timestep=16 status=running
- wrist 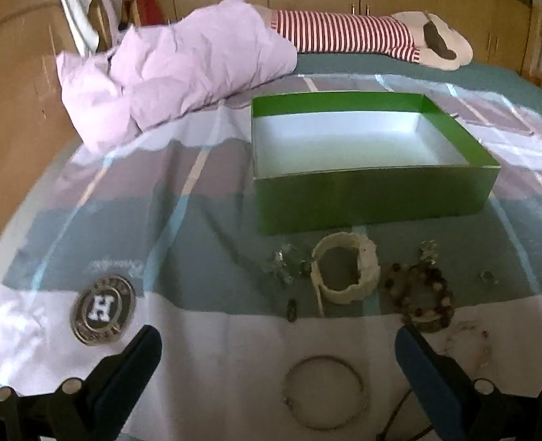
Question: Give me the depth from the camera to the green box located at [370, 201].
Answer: around 264 millimeters

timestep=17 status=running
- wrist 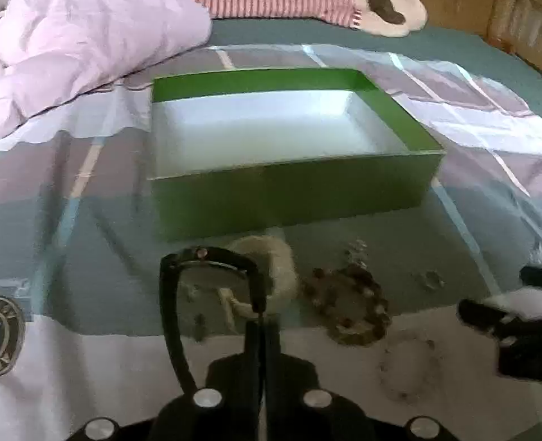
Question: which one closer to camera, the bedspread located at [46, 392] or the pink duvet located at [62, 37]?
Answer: the bedspread

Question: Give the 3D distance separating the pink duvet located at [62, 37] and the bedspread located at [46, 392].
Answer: around 530 millimeters

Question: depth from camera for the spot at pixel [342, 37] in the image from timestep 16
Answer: around 814 millimeters

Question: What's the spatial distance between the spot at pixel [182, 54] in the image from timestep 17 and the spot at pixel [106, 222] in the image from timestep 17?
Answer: around 461 millimeters

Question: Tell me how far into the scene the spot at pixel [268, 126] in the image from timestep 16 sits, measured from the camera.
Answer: around 407 millimeters

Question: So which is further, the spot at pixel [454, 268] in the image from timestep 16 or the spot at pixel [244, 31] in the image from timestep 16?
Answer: the spot at pixel [244, 31] in the image from timestep 16

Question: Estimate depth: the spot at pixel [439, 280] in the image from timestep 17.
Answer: around 285 millimeters

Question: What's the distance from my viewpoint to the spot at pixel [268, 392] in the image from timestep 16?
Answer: around 180 millimeters

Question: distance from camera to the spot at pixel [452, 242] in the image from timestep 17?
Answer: around 320 millimeters

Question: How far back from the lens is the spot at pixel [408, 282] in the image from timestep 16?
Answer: around 233 millimeters

